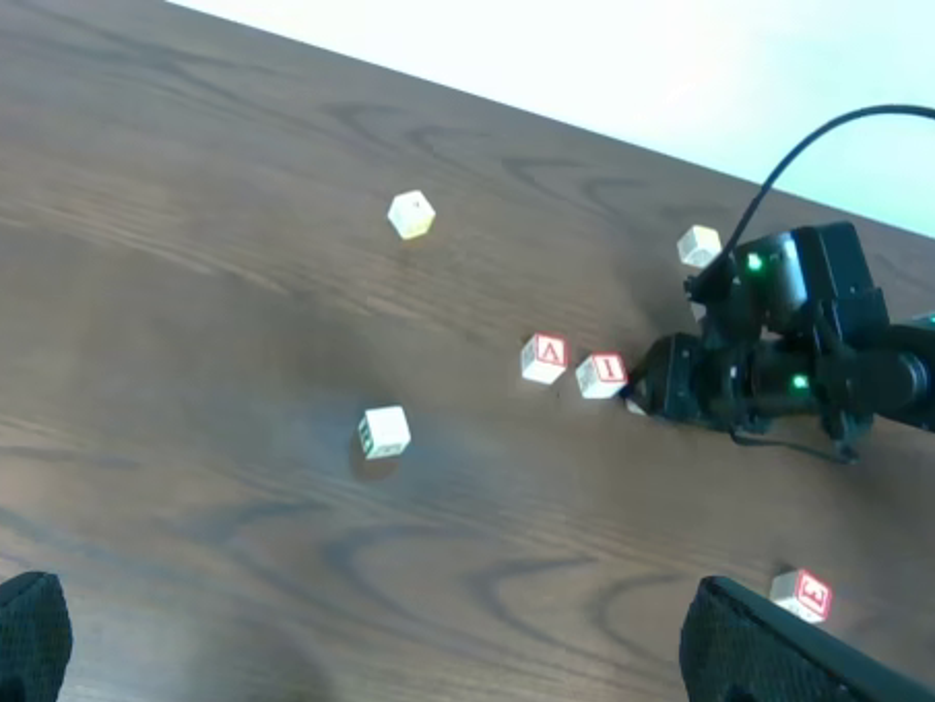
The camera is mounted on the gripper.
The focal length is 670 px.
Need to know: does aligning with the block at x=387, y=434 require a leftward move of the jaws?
No.

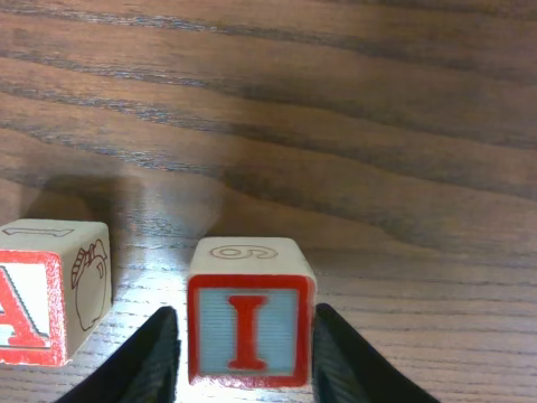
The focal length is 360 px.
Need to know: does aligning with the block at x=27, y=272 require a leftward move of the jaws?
Yes.

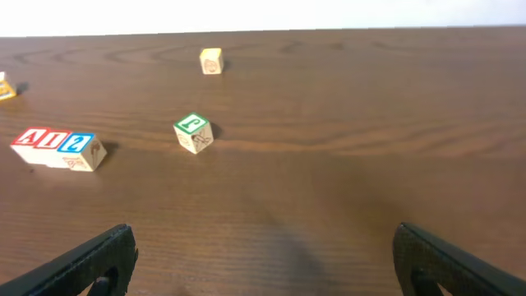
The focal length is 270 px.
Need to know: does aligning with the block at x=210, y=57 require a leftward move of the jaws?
Yes.

